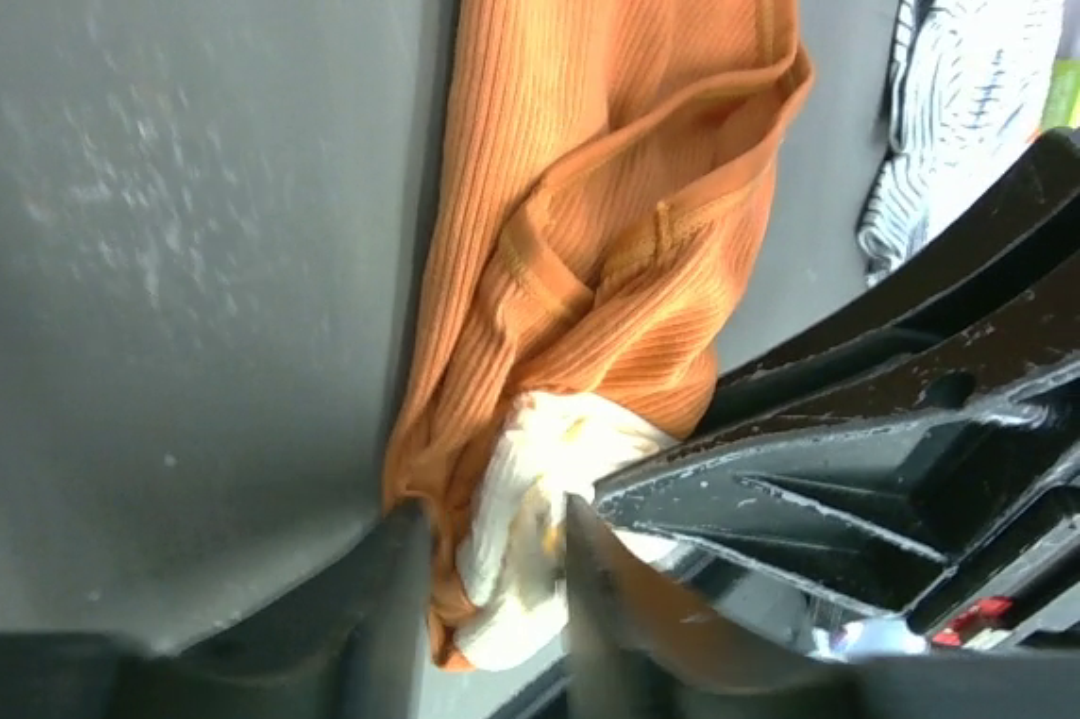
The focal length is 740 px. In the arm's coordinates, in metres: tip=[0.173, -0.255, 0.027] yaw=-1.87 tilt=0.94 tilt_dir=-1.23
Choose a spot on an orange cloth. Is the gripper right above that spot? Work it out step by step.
Orange cloth: at (629, 93)
Going straight down, the gripper lands at: (490, 511)
Error right in the picture ~ 0.046 m
Error up in the picture ~ 0.079 m
Picture right, in the arm's axes = (cos(yaw), sin(yaw)) = (cos(-1.87), sin(-1.87)) = (-0.295, -0.956)
Picture up, in the arm's axes = (-sin(yaw), cos(yaw)) = (0.956, -0.295)
Move = error right * picture right + error up * picture up = 0.046 * (-0.295, -0.956) + 0.079 * (0.956, -0.295) = (0.062, -0.067) m
New position = tip + move = (0.173, -0.255) + (0.062, -0.067) = (0.235, -0.322) m
Length of the move = sqrt(0.062**2 + (-0.067)**2) = 0.091 m
Lined up (within 0.02 m)? 0.091 >= 0.02, so no
